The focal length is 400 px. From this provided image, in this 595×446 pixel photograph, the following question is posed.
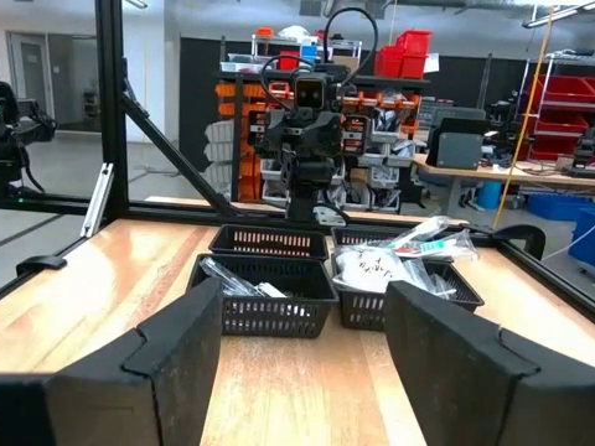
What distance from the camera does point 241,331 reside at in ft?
1.371

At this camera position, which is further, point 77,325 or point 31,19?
point 31,19

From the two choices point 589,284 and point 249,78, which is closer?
point 249,78

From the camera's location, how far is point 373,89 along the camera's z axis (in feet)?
7.411

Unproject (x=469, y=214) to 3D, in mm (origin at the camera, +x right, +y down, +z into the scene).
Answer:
(1577, -74, 3831)

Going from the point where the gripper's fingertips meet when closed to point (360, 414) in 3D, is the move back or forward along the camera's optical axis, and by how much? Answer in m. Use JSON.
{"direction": "forward", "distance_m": 0.225}

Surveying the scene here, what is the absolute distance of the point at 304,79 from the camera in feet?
1.923

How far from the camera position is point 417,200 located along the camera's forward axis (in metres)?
3.734

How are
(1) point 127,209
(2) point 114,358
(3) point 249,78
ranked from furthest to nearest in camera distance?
(3) point 249,78 > (1) point 127,209 > (2) point 114,358

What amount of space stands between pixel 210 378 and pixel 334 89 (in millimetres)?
589

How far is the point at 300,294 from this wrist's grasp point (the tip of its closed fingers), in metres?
0.411

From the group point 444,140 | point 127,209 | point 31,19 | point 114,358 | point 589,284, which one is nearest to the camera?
point 114,358

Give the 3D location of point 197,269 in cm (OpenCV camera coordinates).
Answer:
(-11.6, 5.4, 45.2)

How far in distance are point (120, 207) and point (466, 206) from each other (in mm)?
3945

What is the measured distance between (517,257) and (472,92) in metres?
4.625

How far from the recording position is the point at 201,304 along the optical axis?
84 mm

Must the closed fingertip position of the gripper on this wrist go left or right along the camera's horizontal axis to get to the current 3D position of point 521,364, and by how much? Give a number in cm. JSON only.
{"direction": "right", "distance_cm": 3.3}

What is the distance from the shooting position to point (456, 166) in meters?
2.279

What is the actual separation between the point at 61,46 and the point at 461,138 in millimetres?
4891

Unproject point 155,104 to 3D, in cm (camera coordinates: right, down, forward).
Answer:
(-177.3, -147.6, 483.0)

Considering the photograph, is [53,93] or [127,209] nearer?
[127,209]

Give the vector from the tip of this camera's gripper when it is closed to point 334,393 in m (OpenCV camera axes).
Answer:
(0.031, 0.132, 0.245)

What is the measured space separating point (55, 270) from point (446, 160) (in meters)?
2.126

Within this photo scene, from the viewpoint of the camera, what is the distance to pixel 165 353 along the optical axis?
0.062 meters

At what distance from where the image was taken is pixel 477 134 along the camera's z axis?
223.9cm

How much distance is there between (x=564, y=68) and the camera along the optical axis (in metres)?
4.524

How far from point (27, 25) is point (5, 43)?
38.0cm
